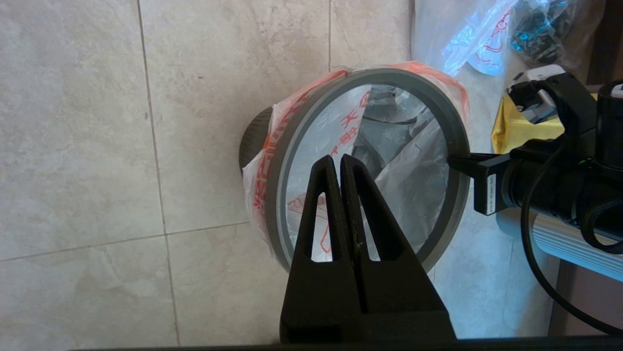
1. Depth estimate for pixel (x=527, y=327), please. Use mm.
1049 mm
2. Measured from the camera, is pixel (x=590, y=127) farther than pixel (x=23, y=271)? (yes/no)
no
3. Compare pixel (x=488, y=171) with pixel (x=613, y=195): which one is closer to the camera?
pixel (x=613, y=195)
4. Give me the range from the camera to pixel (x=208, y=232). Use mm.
557 mm
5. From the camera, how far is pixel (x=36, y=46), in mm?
424 mm
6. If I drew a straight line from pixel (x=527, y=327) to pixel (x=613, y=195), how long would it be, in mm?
1073 mm
